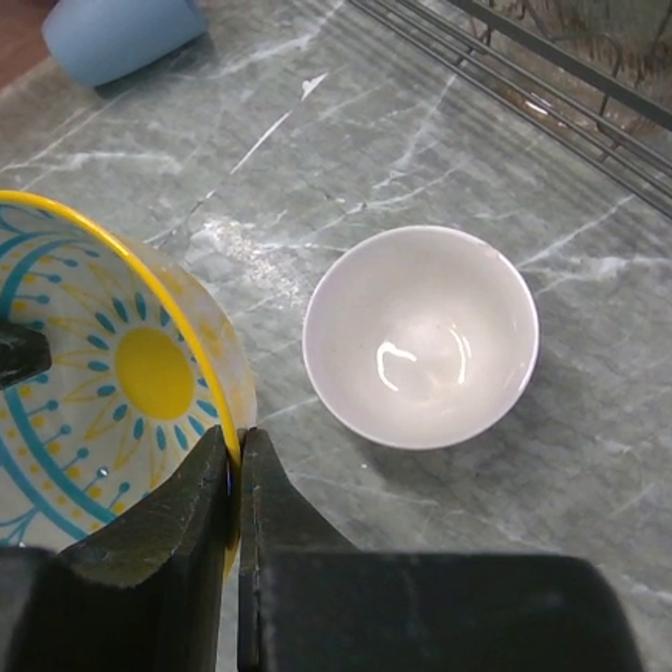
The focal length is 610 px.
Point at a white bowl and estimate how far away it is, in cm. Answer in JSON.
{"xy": [420, 344], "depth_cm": 34.4}
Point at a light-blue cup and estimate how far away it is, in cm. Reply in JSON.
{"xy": [99, 39], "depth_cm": 43.1}
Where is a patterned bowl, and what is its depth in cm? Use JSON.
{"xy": [48, 457], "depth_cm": 20.3}
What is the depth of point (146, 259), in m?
0.138
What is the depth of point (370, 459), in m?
0.363
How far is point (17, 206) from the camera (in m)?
0.145
